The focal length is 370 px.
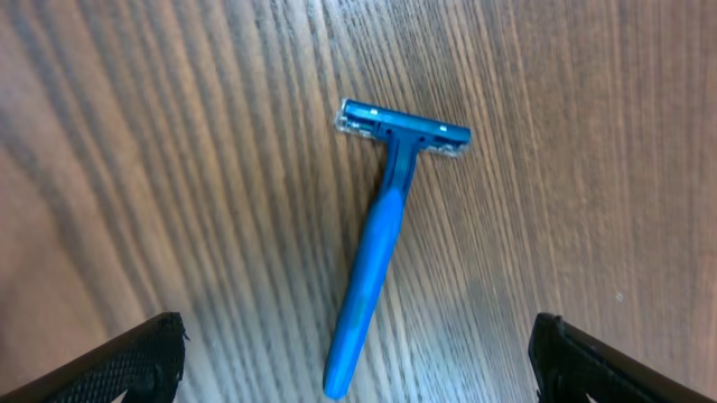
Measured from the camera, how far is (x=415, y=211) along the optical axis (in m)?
0.133

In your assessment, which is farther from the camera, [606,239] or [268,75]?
[606,239]

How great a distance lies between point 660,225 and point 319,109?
5.48 inches

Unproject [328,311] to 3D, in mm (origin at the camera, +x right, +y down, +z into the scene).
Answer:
(-12, 43, 142)

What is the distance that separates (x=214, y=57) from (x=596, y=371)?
12.8cm

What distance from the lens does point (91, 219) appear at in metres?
0.126

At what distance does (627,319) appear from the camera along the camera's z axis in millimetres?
153

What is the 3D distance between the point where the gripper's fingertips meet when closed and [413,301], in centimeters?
5.4

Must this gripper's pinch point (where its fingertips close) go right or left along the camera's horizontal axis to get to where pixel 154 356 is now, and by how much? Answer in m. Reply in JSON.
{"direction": "left", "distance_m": 0.046}

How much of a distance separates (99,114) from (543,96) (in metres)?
0.148

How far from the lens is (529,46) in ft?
0.390

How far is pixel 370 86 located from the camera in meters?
0.119

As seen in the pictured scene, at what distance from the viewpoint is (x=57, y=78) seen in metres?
0.112

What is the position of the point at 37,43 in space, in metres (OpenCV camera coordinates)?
(-0.098, -0.048, 0.109)

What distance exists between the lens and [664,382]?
0.198ft

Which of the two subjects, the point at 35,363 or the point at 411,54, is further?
the point at 35,363

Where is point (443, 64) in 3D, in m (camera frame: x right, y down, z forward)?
(0.027, -0.045, 0.119)

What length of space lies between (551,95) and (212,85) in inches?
4.47

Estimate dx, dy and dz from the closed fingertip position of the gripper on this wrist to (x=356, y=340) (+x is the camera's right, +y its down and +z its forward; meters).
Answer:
(0.000, 0.018, 0.040)

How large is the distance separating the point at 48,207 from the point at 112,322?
48 mm

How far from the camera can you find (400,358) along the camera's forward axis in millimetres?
151

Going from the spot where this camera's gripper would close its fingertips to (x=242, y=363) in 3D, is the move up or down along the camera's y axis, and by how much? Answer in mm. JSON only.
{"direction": "down", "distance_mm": 32}

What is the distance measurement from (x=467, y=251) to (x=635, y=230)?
0.068 metres

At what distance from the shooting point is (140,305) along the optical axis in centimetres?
13.6

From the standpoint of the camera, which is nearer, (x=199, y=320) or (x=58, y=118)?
(x=58, y=118)
